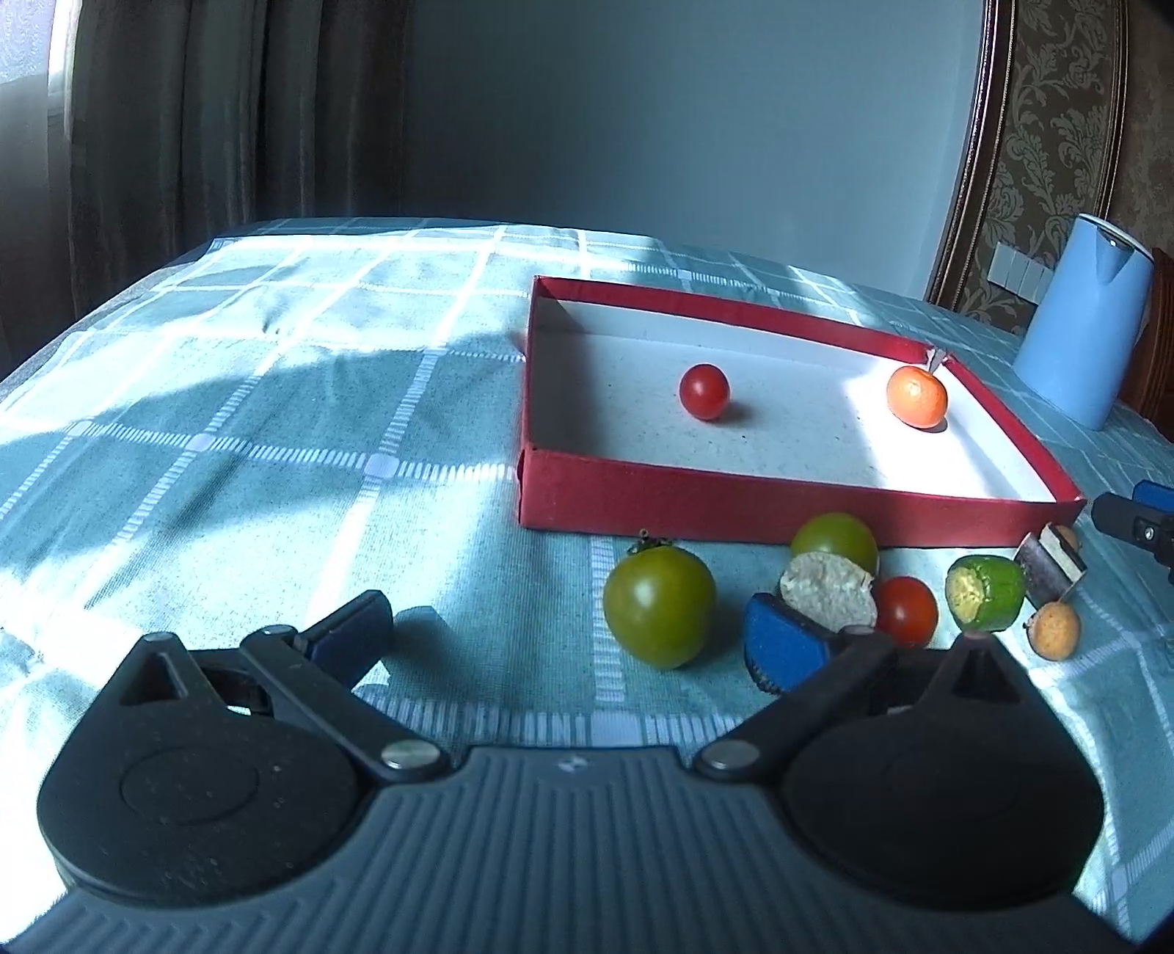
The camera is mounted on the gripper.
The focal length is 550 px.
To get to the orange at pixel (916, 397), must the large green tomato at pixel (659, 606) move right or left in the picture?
Right.

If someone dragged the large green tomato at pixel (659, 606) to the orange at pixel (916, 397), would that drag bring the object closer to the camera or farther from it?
Farther.

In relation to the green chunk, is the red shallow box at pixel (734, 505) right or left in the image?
Left.

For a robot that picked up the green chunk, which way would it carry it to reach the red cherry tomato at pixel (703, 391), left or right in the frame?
Left.

